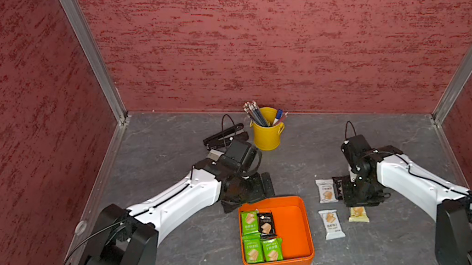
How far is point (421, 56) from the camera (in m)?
1.08
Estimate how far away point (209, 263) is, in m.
0.89
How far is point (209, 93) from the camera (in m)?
1.20
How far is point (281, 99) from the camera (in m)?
1.23
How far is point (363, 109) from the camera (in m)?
1.26
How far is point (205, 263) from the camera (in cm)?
88.7
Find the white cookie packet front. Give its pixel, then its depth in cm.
(330, 222), 94.8 cm
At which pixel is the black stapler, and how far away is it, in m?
(233, 135), 1.140 m
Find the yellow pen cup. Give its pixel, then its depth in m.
(267, 136), 1.093 m
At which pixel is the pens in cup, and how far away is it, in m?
(253, 110), 1.019 m
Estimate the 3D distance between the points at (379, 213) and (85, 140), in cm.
93.1
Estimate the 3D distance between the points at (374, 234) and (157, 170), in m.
0.69
